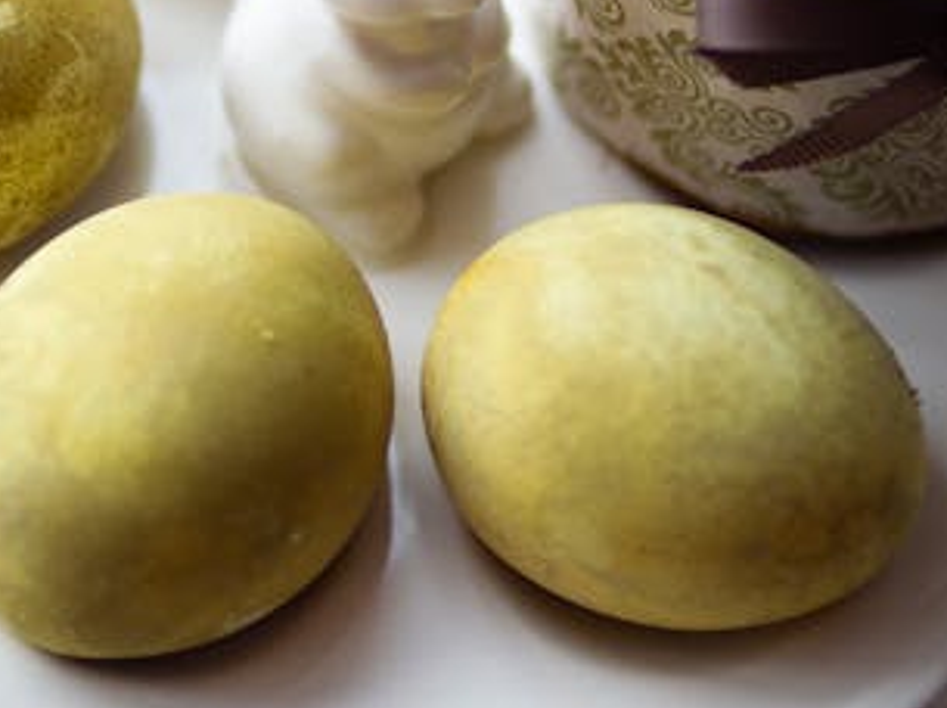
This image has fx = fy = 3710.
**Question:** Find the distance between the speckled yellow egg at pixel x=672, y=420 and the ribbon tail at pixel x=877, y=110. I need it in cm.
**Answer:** 4.6 centimetres

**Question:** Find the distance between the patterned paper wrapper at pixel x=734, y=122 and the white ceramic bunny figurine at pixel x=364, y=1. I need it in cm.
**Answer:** 4.9 centimetres

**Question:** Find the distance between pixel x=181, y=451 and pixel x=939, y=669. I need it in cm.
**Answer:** 9.3 centimetres

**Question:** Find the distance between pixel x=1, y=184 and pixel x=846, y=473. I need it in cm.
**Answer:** 11.0 centimetres

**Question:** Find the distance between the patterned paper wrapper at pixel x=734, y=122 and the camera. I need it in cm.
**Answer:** 45.2 centimetres

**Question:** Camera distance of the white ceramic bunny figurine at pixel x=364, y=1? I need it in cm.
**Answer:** 43.7 centimetres

